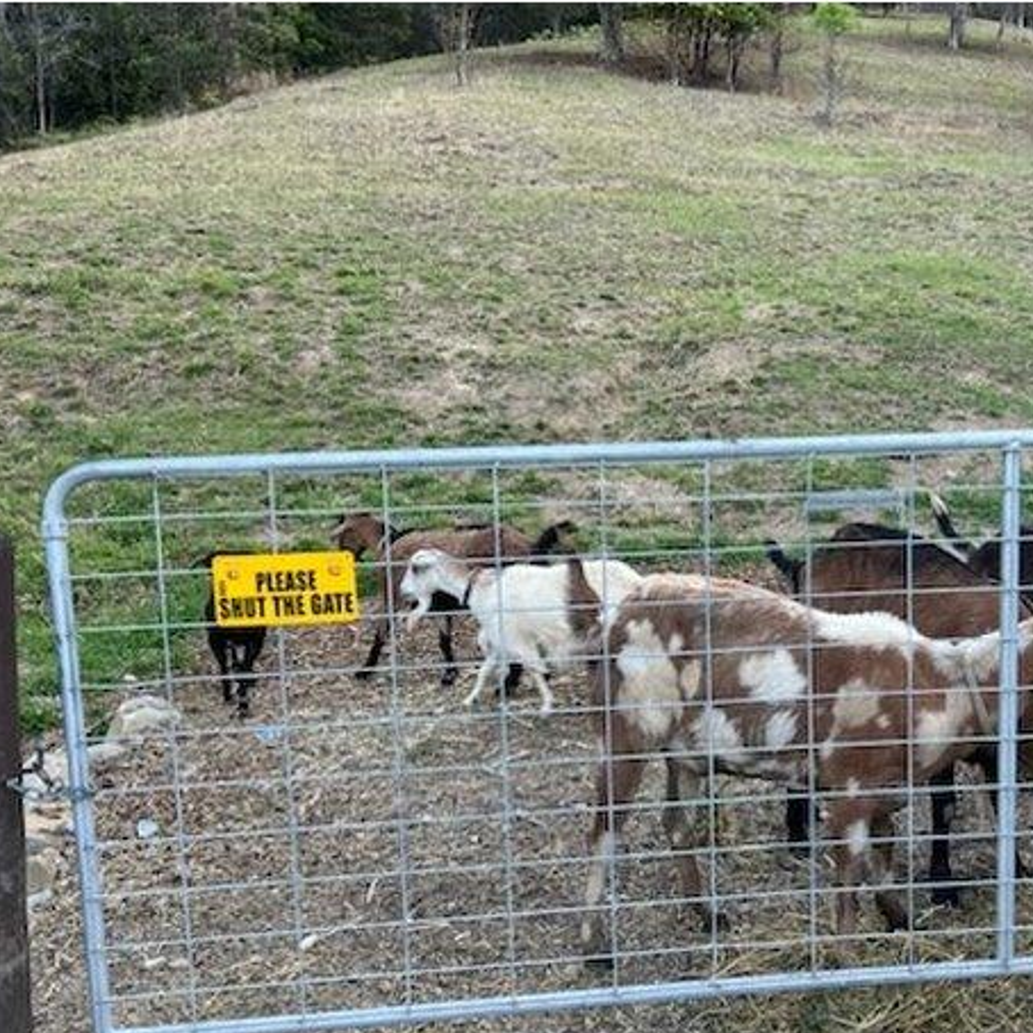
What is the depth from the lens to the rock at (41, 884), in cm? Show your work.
Edges: (43, 851), (43, 905)
Real span across the line of sight: about 17.3 cm
Apparent span = 905 - 851 = 54 px
Focal length: about 1550 px
Distance = focal length * real span / apparent span = 1550 * 17.3 / 54 = 496.6 cm
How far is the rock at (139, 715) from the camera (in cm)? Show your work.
Edges: (105, 738), (180, 711)
Real span across the line of sight: about 33.0 cm
Apparent span = sqrt((180 - 105)^2 + (738 - 711)^2) = 80 px
Distance = focal length * real span / apparent span = 1550 * 33.0 / 80 = 639.4 cm
